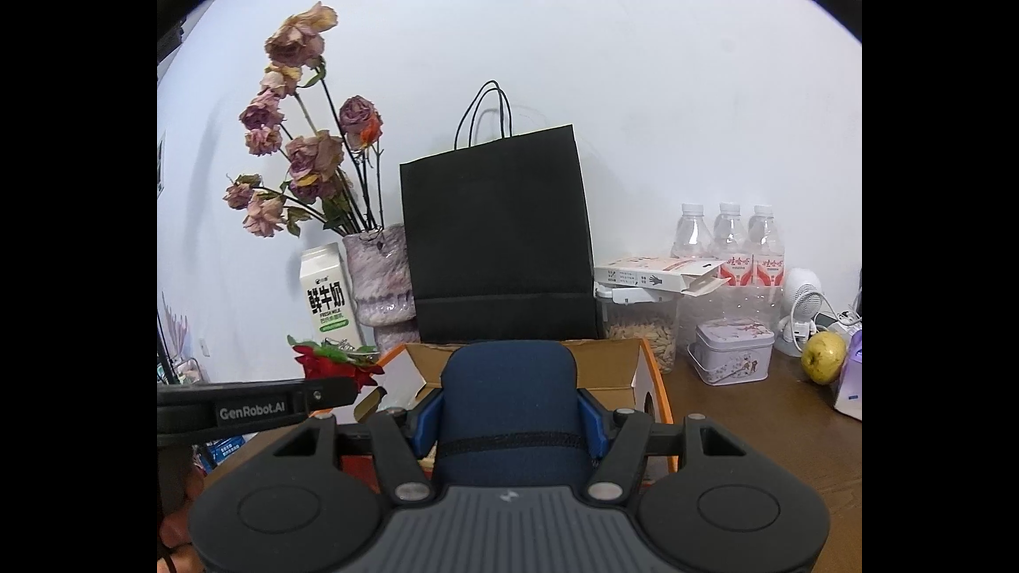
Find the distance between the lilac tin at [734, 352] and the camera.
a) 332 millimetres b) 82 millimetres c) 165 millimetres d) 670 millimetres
a) 332 millimetres
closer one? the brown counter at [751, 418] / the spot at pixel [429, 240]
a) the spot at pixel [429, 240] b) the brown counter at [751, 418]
b) the brown counter at [751, 418]
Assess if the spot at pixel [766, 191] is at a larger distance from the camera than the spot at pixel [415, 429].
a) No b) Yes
b) Yes
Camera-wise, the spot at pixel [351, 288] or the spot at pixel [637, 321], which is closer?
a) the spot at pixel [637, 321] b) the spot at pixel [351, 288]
a) the spot at pixel [637, 321]
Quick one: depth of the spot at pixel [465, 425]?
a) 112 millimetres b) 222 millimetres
a) 112 millimetres
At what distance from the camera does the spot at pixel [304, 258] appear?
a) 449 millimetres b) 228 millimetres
a) 449 millimetres
